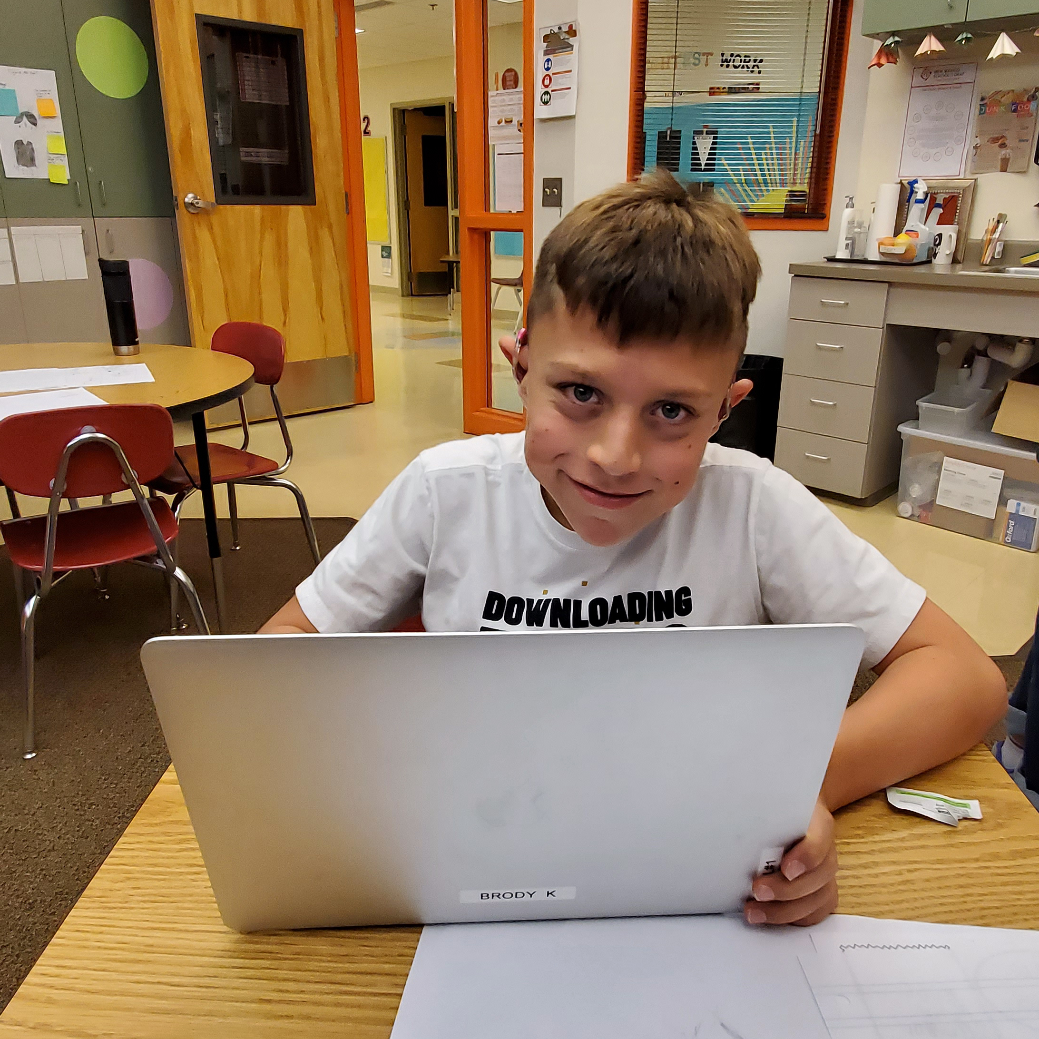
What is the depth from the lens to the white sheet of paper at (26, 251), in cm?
375.8
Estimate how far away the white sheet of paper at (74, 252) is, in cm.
389.5
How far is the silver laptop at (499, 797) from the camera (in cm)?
43.1
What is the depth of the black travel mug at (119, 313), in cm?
229.1
